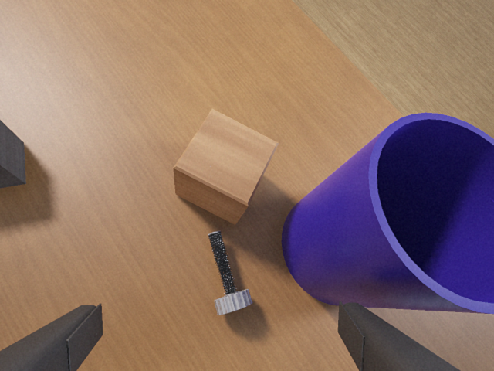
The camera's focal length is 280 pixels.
The lateral correction needed for the mug at (x=421, y=212) is to the right.
The lateral correction needed for the spot at pixel (x=208, y=207) is to the left.
The lateral correction needed for the spot at pixel (x=329, y=361) is to the right.
The lateral correction needed for the spot at pixel (x=73, y=254) is to the left.
